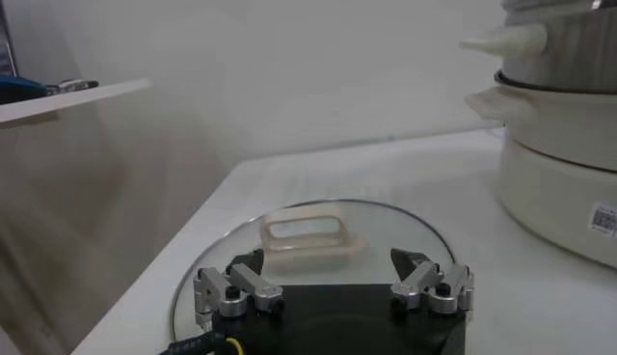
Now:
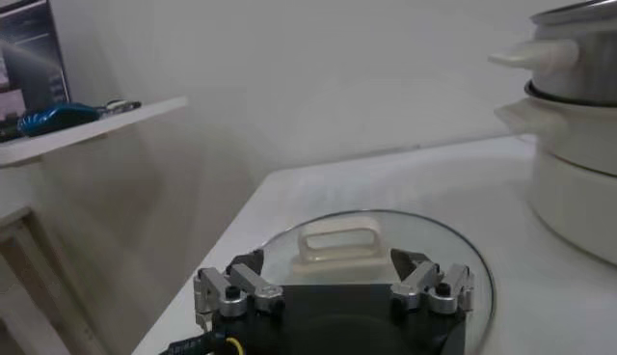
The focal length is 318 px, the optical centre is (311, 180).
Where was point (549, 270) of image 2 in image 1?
[513, 259]
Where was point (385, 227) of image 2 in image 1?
[352, 216]
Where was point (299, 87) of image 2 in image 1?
[271, 73]
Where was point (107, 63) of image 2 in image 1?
[63, 39]
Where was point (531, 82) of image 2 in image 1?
[501, 71]
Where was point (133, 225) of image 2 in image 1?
[94, 215]
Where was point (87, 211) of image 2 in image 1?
[42, 200]
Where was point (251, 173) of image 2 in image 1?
[220, 162]
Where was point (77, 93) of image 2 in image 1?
[29, 70]
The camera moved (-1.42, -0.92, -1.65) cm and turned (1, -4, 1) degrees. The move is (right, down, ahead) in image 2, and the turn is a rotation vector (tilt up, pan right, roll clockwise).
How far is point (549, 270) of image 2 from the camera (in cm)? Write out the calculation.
Match in image 1: (513, 259)
Lens distortion: small
With the camera's turn undone = (513, 259) rotated by (-1, 4, -1) degrees = (548, 265)
Parallax in y = 265 − 270 = -5 px, too small to triangulate
Depth by eye ≈ 29.4 cm
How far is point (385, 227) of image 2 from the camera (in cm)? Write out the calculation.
Match in image 1: (352, 216)
Lens distortion: small
With the camera's turn undone = (352, 216) rotated by (-1, 4, -1) degrees = (376, 221)
Parallax in x = 376 − 385 = -9 px, too small to triangulate
Depth by eye ≈ 41.8 cm
